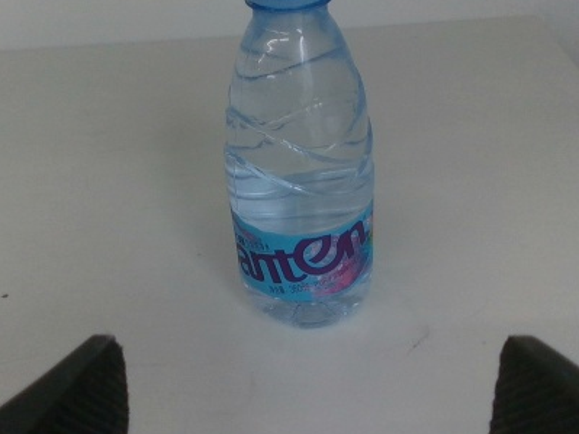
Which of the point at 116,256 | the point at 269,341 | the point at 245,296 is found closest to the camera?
the point at 269,341

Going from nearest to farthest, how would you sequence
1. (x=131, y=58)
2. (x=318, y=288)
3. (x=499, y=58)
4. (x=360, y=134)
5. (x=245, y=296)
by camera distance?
(x=360, y=134) → (x=318, y=288) → (x=245, y=296) → (x=499, y=58) → (x=131, y=58)

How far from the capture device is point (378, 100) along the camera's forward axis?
50.5cm

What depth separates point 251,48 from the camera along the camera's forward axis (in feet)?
0.81

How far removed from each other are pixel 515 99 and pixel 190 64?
0.28 metres

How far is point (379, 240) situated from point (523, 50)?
0.943ft

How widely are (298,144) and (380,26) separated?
405 millimetres

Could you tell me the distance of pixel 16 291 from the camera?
13.98 inches

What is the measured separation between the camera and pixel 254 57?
0.24 meters

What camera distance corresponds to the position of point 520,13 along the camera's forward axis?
2.019ft

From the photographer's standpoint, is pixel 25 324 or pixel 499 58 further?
pixel 499 58

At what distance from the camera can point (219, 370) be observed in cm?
30.6

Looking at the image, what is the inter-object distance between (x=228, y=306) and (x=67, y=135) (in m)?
0.23

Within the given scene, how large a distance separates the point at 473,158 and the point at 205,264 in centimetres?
19.3

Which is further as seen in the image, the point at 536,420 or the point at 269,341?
the point at 269,341

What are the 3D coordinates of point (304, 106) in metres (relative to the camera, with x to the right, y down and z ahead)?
(0.006, -0.042, 0.250)

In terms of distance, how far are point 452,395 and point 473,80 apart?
0.31 metres

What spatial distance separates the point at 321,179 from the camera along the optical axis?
0.27 metres

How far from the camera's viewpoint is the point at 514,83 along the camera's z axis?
20.29 inches

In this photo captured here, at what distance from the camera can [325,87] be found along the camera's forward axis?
0.817 feet

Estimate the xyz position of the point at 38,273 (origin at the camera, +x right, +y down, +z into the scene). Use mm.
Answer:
(-140, 32, 366)

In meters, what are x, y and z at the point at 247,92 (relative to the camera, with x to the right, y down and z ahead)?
(-0.016, -0.048, 0.253)

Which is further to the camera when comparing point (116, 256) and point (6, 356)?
point (116, 256)
